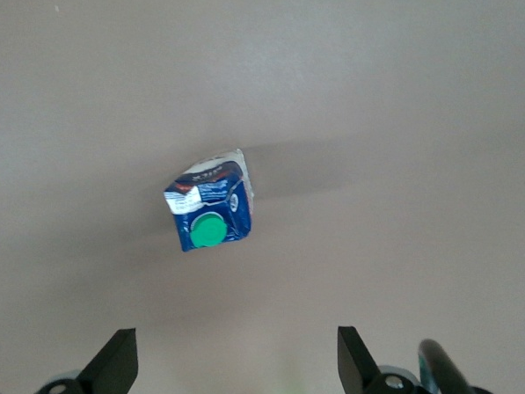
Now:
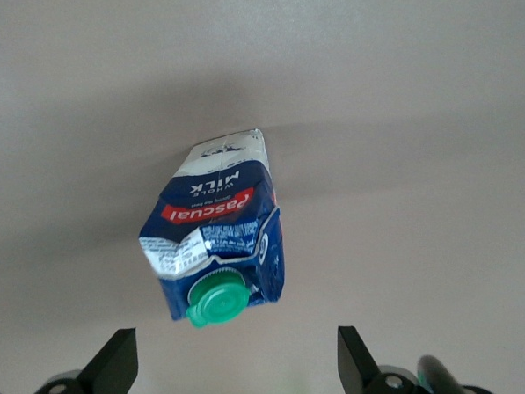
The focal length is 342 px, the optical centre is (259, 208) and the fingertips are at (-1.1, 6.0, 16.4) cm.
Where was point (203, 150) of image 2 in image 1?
[201, 162]
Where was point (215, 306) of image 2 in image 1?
[206, 232]
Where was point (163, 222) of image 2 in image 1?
[176, 187]
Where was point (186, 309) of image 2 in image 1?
[190, 233]
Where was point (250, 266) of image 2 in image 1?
[224, 207]
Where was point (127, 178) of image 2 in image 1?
[149, 186]
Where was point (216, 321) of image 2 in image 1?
[207, 243]
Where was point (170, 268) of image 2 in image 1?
[181, 208]
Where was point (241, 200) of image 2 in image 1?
[220, 175]
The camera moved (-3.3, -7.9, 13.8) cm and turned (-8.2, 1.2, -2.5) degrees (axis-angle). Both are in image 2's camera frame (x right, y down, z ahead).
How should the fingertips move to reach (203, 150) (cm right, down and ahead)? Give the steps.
Same point in image 1: (201, 162)
Lens distortion: small
Without the rotation = (201, 162) rotated by (8.2, -1.2, 2.5) degrees = (195, 108)
Shift in y = 108 - 150 = -42 px
Pixels from centre = 108 - 208 = -100 px
Depth = (focal length * move down - pixels from centre * move ahead) / shift = (342 * (-7.9) - (-100) * 13.8) / (-42) = (-2701.8 - (-1380)) / (-42) = -1321.8 / (-42) = 31.5 cm
Right of the camera = (x - centre x) * depth / focal length = (203 - 259) * 31.5 / 342 = -5.2 cm
Down from the camera = (y - centre y) * depth / focal length = (150 - 208) * 31.5 / 342 = -5.3 cm
From the fingertips = (right, down, depth) - fingertips = (-5.2, -5.3, 31.5) - (-1.1, 6.0, 16.4) = (-4.1, -11.3, 15.1) cm
Between the fingers? no
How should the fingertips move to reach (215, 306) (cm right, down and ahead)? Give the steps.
Same point in image 1: (206, 232)
Lens distortion: small
Without the rotation = (206, 232) rotated by (8.2, -1.2, 2.5) degrees = (199, 180)
Shift in y = 180 - 306 = -126 px
Pixels from centre = 180 - 208 = -28 px
Depth = (focal length * move down - pixels from centre * move ahead) / shift = (342 * (-7.9) - (-28) * 13.8) / (-126) = (-2701.8 - (-386.4)) / (-126) = -2315.4 / (-126) = 18.4 cm
Right of the camera = (x - centre x) * depth / focal length = (215 - 259) * 18.4 / 342 = -2.4 cm
Down from the camera = (y - centre y) * depth / focal length = (306 - 208) * 18.4 / 342 = 5.3 cm
From the fingertips = (right, down, depth) - fingertips = (-2.4, 5.3, 18.4) - (-1.1, 6.0, 16.4) = (-1.3, -0.7, 2.0) cm
Between the fingers? no
